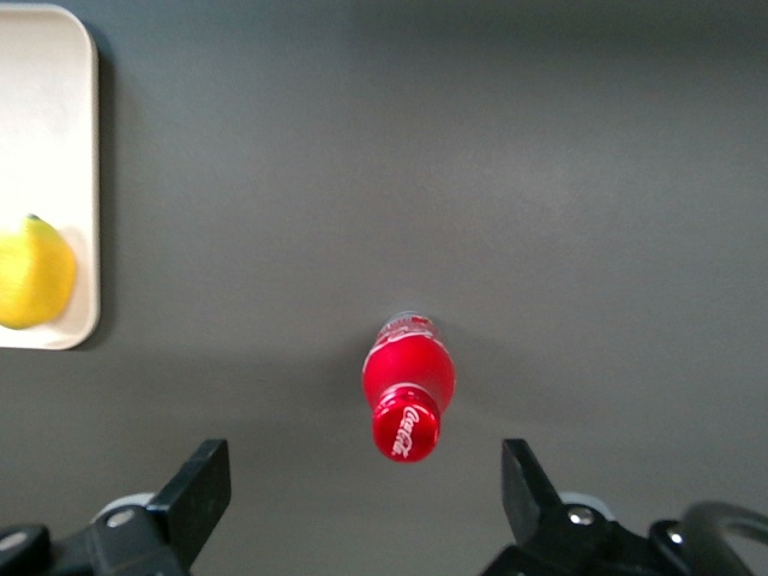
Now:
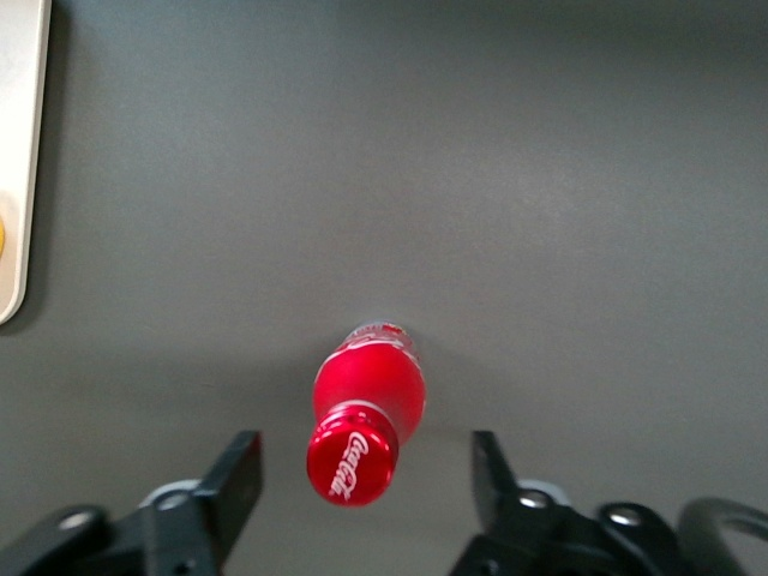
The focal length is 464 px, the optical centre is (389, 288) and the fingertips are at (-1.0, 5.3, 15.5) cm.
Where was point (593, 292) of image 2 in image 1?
[595, 273]
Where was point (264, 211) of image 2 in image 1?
[297, 225]
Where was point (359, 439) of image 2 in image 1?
[411, 411]
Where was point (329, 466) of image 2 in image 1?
[390, 433]
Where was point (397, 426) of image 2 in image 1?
[437, 401]
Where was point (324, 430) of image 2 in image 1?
[383, 407]
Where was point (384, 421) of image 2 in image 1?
[428, 397]
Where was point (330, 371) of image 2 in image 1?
[376, 361]
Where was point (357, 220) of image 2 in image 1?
[380, 225]
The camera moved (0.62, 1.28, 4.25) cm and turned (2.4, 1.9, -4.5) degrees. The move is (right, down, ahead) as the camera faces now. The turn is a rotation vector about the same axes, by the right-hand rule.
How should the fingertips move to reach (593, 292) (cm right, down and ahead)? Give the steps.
Same point in image 1: (595, 273)
Lens distortion: small
With the camera's turn undone = (595, 273) rotated by (-2.4, -1.9, 4.5) degrees = (577, 308)
Shift in x = 577 − 593 = -16 px
Pixels from centre = 577 − 389 = 188 px
Depth = (focal length × move right − pixels from centre × move ahead) ÷ shift = (464 × 0.62 − 188 × 4.25) ÷ (-16) = (287.68 − 799) ÷ (-16) = -511.32 ÷ (-16) = 32.0 cm
Right of the camera = (x − centre x) × depth ÷ focal length = (593 − 389) × 32.0 ÷ 464 = 14.1 cm
Down from the camera = (y − centre y) × depth ÷ focal length = (292 − 288) × 32.0 ÷ 464 = 0.3 cm
Offset = (right, down, depth) − fingertips = (14.1, 0.3, 32.0) − (-1.0, 5.3, 15.5) = (15.1, -5.0, 16.5) cm
Between the fingers? no
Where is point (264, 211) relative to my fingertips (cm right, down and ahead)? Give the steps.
Same point in image 1: (297, 225)
Lens distortion: small
With the camera's turn undone = (297, 225) rotated by (-2.4, -1.9, 4.5) degrees = (286, 237)
Shift in y = 237 − 211 = 26 px
Pixels from centre = 237 − 288 = -51 px
Depth = (focal length × move down − pixels from centre × move ahead) ÷ shift = (464 × 1.28 − (-51) × 4.25) ÷ 26 = (593.92 − (-216.75)) ÷ 26 = 810.67 ÷ 26 = 31.2 cm
Right of the camera = (x − centre x) × depth ÷ focal length = (264 − 389) × 31.2 ÷ 464 = -8.4 cm
Down from the camera = (y − centre y) × depth ÷ focal length = (211 − 288) × 31.2 ÷ 464 = -5.2 cm
Offset = (right, down, depth) − fingertips = (-8.4, -5.2, 31.2) − (-1.0, 5.3, 15.5) = (-7.4, -10.5, 15.7) cm
Between the fingers? no
